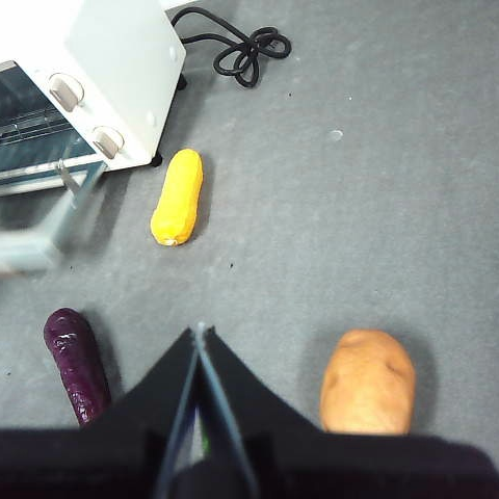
Question: To crop the orange-brown potato out of this picture while leaving the small bumpy yellow fruit at 175,215 in, which edge, left or right, should the crop come from?
Answer: right

Question: To set a cup down right next to the purple eggplant, which side of the image should it go on, right or left?
Answer: left

Question: If your gaze crosses the photo side to side and lands on the orange-brown potato later than the purple eggplant, which edge is it heading toward, left or right?
Answer: right

Question: If depth is the z coordinate along the optical axis, pointing away from the lens, is the depth of the orange-brown potato lower than that of the purple eggplant?
Answer: yes

Question: Would `dist(the purple eggplant) < dist(the orange-brown potato)` evaluate to true, with dist measured from the camera?
Answer: no

